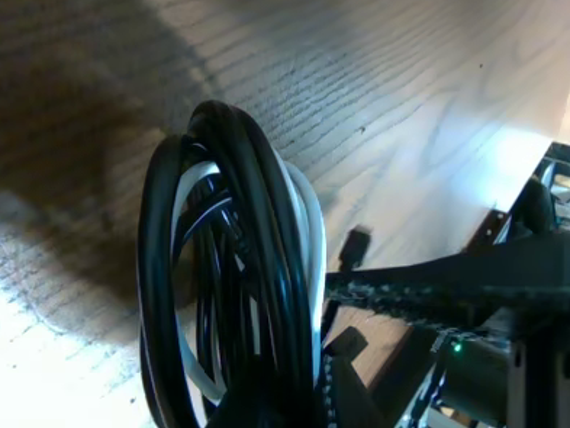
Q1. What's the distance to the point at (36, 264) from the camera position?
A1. 110 mm.

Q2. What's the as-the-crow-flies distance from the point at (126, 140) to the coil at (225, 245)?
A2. 40 mm.

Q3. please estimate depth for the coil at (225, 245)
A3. 137 mm.

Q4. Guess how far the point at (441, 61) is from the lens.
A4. 269 mm.

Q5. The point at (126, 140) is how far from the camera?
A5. 118 mm.

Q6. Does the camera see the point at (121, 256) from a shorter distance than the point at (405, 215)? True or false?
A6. True.

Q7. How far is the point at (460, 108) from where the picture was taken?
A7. 326 mm.

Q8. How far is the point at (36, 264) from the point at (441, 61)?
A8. 239 mm.

